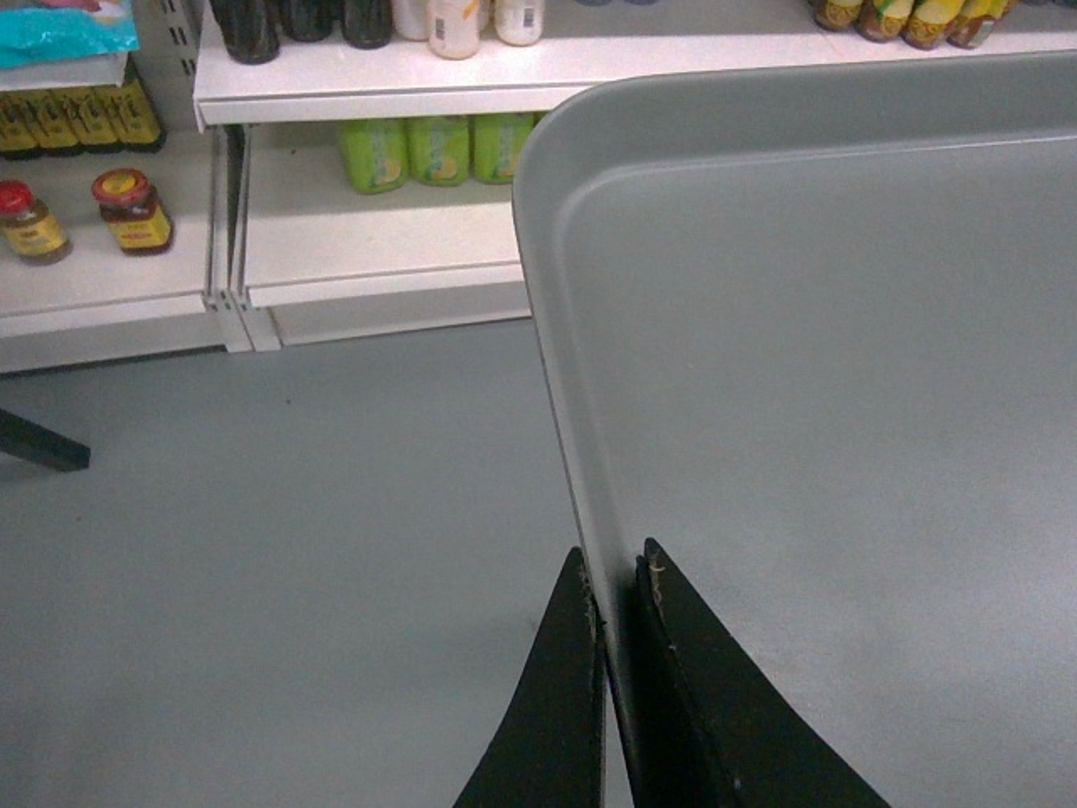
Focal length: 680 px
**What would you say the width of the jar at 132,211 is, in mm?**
74 mm

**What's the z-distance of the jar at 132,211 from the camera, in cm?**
93.7 cm

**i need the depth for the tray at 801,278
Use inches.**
5.3 in

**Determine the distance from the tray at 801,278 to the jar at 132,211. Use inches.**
41.4 in

